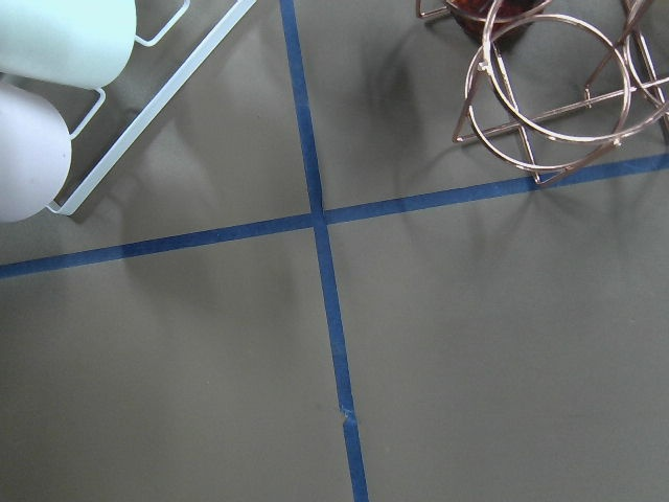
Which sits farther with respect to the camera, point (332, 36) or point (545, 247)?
point (332, 36)

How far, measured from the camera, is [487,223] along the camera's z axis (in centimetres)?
32.1

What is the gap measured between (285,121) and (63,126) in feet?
0.45

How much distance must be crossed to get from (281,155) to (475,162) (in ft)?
0.43

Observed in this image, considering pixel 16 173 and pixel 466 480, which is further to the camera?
pixel 466 480

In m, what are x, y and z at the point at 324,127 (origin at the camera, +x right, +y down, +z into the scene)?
(-0.007, -0.088, 0.337)

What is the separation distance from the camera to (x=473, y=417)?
317 millimetres

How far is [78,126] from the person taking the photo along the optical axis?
0.35 m

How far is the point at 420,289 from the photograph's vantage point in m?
0.32

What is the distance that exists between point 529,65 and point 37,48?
11.30 inches

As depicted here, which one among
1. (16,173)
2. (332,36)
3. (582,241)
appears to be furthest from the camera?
(332,36)

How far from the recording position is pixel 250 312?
338 millimetres

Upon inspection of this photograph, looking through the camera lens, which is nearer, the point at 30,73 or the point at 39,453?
the point at 30,73

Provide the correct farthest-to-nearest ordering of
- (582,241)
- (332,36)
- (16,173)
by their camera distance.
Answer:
1. (332,36)
2. (582,241)
3. (16,173)

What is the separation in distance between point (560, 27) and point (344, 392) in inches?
11.09

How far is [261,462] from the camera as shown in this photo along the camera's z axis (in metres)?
0.33

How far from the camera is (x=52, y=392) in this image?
0.35m

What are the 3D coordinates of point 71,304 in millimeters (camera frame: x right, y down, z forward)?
(-192, 37, 355)

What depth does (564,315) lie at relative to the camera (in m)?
0.31

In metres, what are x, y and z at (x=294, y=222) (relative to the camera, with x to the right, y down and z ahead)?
(-0.028, -0.022, 0.337)

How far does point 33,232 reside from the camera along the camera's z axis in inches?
14.20

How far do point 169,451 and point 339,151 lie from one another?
0.24 metres

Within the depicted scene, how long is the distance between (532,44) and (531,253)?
13.9 cm
